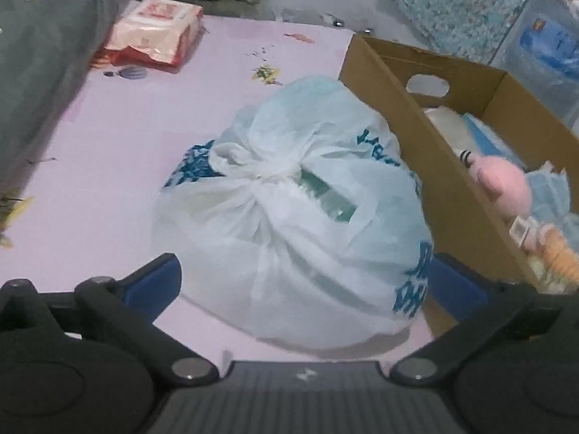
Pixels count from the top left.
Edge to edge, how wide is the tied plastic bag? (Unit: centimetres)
18.8 centimetres.

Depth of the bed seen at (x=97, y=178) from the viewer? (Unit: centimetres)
32.7 centimetres.

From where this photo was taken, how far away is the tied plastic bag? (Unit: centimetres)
24.9 centimetres.

